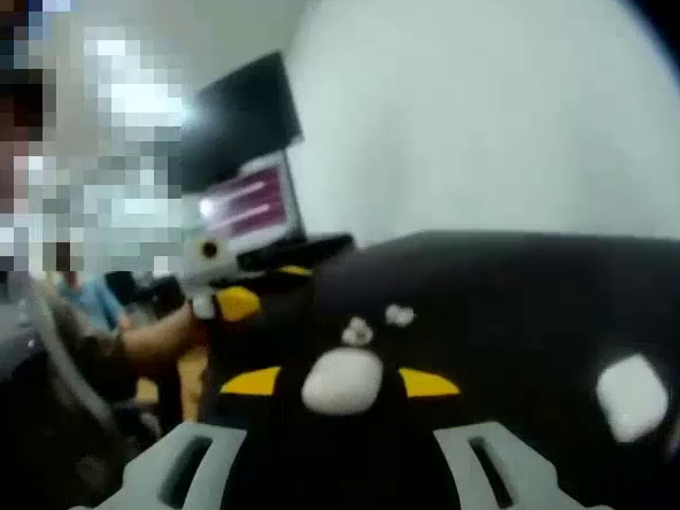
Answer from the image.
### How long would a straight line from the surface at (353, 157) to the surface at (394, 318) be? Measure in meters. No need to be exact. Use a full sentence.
The segment joining the surface at (353, 157) and the surface at (394, 318) has a length of 1.06 m.

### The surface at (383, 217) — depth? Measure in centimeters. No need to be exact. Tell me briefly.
The depth of the surface at (383, 217) is 111 cm.

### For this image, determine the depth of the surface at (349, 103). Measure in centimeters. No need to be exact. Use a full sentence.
In camera coordinates, the surface at (349, 103) has a depth of 100 cm.

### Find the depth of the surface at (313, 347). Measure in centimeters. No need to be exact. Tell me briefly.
The depth of the surface at (313, 347) is 24 cm.

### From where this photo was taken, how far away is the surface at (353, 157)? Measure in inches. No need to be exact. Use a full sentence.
The surface at (353, 157) has a depth from the camera of 45 in.

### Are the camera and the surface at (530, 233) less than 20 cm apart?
no

